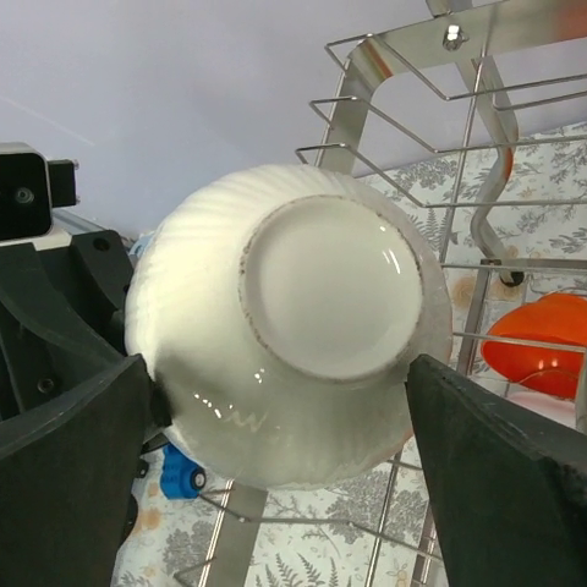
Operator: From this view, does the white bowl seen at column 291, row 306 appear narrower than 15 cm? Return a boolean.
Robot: True
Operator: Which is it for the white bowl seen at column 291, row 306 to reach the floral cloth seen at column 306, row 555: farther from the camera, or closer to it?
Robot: farther
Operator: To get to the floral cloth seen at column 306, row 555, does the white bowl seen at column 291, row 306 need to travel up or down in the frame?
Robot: down
